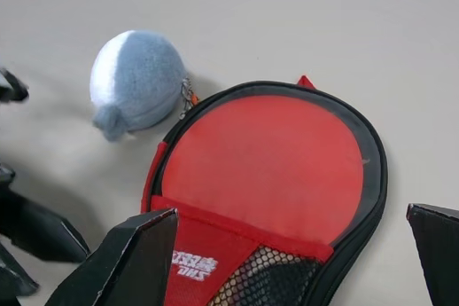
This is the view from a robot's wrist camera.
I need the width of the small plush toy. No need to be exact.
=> 75 millimetres or so.
